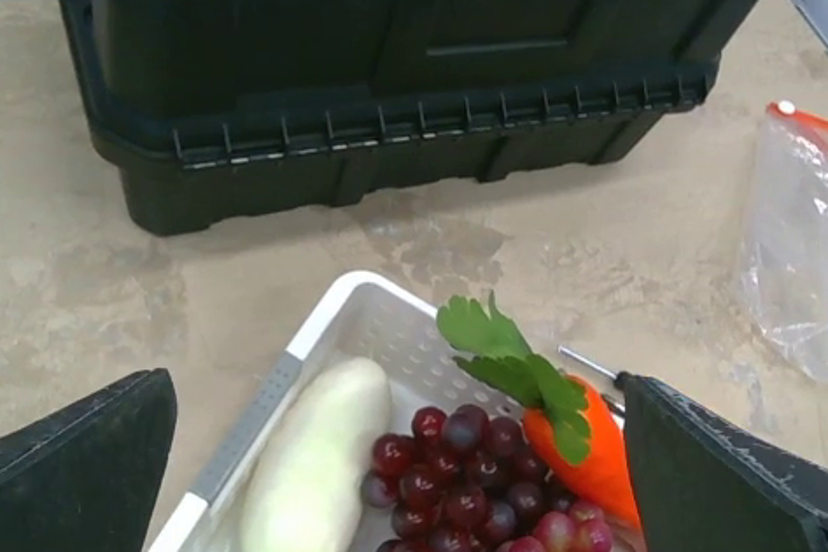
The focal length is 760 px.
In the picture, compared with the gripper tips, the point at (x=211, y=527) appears lower.
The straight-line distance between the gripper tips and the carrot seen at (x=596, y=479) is 255 mm.
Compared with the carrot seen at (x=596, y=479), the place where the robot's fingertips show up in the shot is higher.
